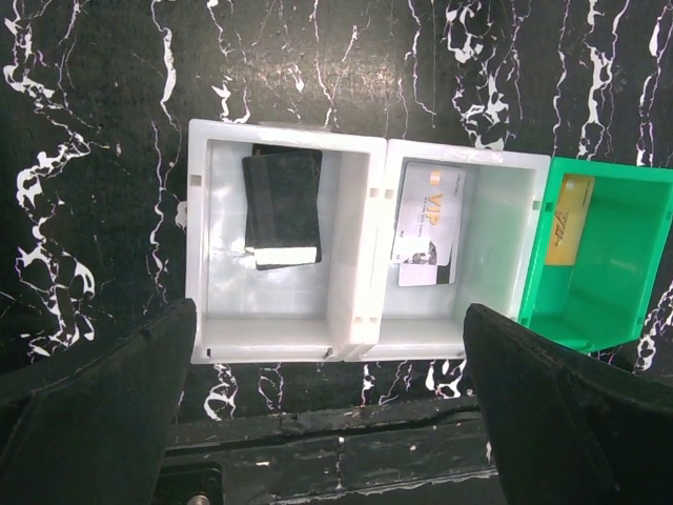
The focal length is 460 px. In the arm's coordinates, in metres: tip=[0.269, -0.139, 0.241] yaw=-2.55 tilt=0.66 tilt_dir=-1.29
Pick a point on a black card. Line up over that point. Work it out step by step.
Black card: pixel (282, 209)
Spot straight below the gripper: (265, 210)
Gap right in the image ≈ 0.013 m
Gap up in the image ≈ 0.001 m
Image right, in the arm's axes = (cos(yaw), sin(yaw)) = (cos(-2.55), sin(-2.55)) = (-0.830, -0.558)
Image up, in the arm's axes = (-sin(yaw), cos(yaw)) = (0.558, -0.830)
Move = gap right × image right + gap up × image up = 0.013 × (-0.830, -0.558) + 0.001 × (0.558, -0.830) = (-0.010, -0.008) m
New position = tip + move = (0.269, -0.139) + (-0.010, -0.008) = (0.259, -0.147) m
Distance to move = √((-0.010)² + (-0.008)²) = 0.013 m
Lined up before moving (within 0.02 m)? 0.013 < 0.02, so yes
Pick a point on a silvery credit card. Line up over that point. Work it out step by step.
Silvery credit card: pixel (430, 222)
Spot straight below the gripper: (265, 210)
Gap right in the image ≈ 0.139 m
Gap up in the image ≈ -0.014 m
Image right, in the arm's axes = (cos(yaw), sin(yaw)) = (cos(-2.55), sin(-2.55)) = (-0.830, -0.558)
Image up, in the arm's axes = (-sin(yaw), cos(yaw)) = (0.558, -0.830)
Move = gap right × image right + gap up × image up = 0.139 × (-0.830, -0.558) + (-0.014) × (0.558, -0.830) = (-0.123, -0.066) m
New position = tip + move = (0.269, -0.139) + (-0.123, -0.066) = (0.146, -0.205) m
Distance to move = √((-0.123)² + (-0.066)²) = 0.140 m
Lined up before moving (within 0.02 m)? 0.140 ≥ 0.02, so no
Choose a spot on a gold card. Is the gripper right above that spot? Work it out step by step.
Gold card: pixel (570, 220)
Spot straight below the gripper: (265, 210)
Gap right in the image ≈ 0.278 m
Gap up in the image ≈ -0.016 m
Image right, in the arm's axes = (cos(yaw), sin(yaw)) = (cos(-2.55), sin(-2.55)) = (-0.830, -0.558)
Image up, in the arm's axes = (-sin(yaw), cos(yaw)) = (0.558, -0.830)
Move = gap right × image right + gap up × image up = 0.278 × (-0.830, -0.558) + (-0.016) × (0.558, -0.830) = (-0.240, -0.142) m
New position = tip + move = (0.269, -0.139) + (-0.240, -0.142) = (0.029, -0.281) m
Distance to move = √((-0.240)² + (-0.142)²) = 0.279 m
Lined up (within 0.02 m)? 0.279 ≥ 0.02, so no
